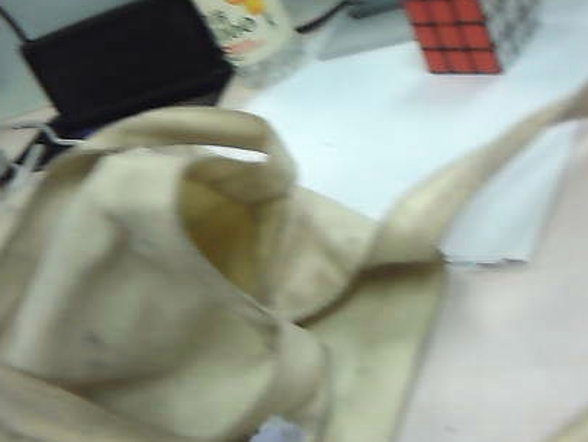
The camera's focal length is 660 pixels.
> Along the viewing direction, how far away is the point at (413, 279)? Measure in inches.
12.5 inches from the camera.
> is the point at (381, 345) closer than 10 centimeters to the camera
No.
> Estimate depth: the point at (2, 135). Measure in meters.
Somewhere near 0.805 meters.
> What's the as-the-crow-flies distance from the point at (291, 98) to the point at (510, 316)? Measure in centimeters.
approx 30.2 centimeters
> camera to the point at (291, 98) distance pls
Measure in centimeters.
That's 53.6 centimeters.
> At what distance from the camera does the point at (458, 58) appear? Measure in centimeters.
It's 43.6 centimeters away.
